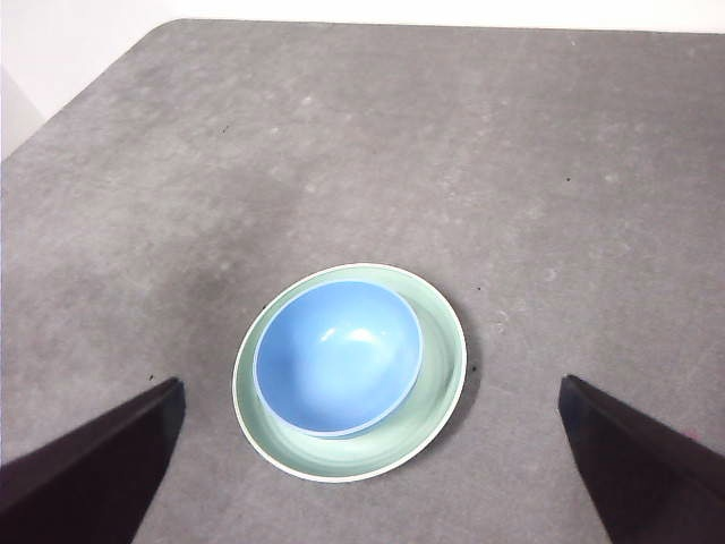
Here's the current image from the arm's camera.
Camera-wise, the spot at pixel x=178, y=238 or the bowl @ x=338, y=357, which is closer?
bowl @ x=338, y=357
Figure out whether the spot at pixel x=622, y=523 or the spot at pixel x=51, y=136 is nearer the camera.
spot at pixel x=622, y=523
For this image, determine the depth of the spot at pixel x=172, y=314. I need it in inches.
20.7
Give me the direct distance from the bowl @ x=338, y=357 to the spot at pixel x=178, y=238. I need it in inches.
10.4
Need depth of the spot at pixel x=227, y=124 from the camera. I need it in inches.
28.3
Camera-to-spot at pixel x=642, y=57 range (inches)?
24.8
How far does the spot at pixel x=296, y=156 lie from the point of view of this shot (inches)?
25.4
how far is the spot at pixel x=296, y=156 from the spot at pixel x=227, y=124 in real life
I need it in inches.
5.7
